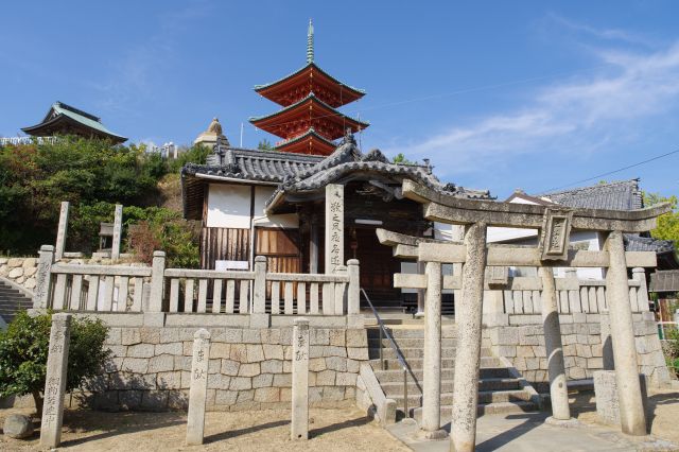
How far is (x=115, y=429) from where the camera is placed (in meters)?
7.20

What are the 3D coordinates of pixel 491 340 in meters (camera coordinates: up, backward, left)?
(-2.55, -10.48, -3.41)

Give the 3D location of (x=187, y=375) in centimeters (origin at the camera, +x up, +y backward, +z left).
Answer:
(-270, -848, 276)

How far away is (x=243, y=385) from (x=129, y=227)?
18.6 metres

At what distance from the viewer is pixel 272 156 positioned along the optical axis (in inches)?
655

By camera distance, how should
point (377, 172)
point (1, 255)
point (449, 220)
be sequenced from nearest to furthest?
point (449, 220) < point (377, 172) < point (1, 255)

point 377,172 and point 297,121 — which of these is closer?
point 377,172

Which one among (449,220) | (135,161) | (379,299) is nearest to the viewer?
(449,220)

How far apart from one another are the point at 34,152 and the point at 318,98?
699 inches

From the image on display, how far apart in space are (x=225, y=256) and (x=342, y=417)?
735cm

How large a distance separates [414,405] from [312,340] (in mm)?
2223

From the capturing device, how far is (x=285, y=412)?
27.5 ft

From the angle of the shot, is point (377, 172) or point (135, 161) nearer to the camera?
point (377, 172)

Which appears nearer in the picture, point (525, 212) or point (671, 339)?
point (525, 212)

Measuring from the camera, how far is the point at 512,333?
1045 centimetres

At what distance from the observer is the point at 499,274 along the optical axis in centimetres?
782

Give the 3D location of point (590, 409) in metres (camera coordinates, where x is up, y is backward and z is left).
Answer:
(-3.40, -8.69, -4.66)

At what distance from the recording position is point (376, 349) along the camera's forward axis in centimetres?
964

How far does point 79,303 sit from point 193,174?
6085 millimetres

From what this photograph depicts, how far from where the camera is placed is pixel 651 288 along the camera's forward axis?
17.1 m

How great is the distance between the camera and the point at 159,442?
657 centimetres

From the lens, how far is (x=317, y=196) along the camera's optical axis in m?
12.2

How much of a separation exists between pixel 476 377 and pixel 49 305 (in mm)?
7201
